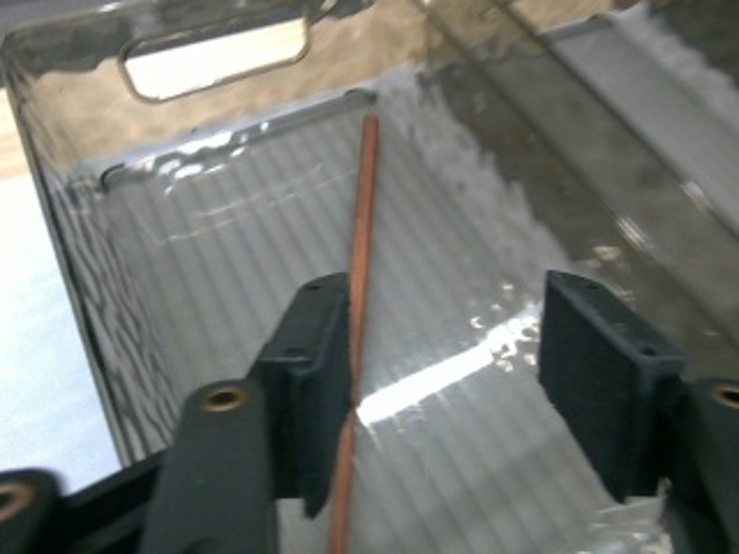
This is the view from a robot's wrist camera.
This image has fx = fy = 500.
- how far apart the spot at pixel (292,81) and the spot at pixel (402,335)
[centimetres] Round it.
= 15
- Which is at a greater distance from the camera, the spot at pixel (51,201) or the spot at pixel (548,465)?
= spot at pixel (548,465)
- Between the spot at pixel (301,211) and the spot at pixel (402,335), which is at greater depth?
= spot at pixel (301,211)
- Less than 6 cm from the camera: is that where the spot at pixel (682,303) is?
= No
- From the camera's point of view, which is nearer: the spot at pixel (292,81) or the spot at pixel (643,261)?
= spot at pixel (643,261)
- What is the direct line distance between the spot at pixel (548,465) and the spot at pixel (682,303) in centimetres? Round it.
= 8
